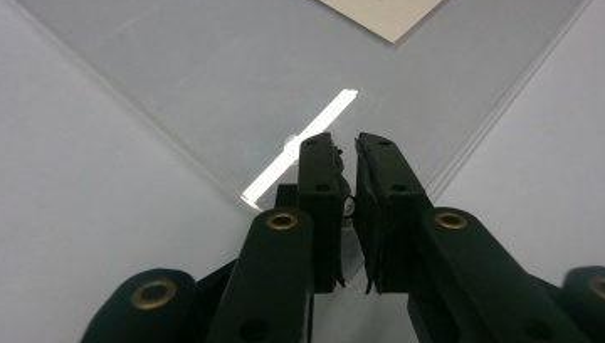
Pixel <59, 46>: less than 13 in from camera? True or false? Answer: true
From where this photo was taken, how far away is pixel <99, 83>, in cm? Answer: In camera coordinates, pixel <99, 83> has a depth of 15.3 cm.
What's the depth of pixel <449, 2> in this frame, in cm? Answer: Along the camera's viewing axis, pixel <449, 2> is 17.6 cm out.
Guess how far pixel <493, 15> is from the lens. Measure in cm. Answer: From the lens, pixel <493, 15> is about 17.1 cm away.
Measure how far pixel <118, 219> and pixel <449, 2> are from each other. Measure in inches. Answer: Measured point to point, pixel <118, 219> and pixel <449, 2> are 6.8 in apart.
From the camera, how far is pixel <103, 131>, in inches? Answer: From the viewpoint of this photo, pixel <103, 131> is 5.5 in away.
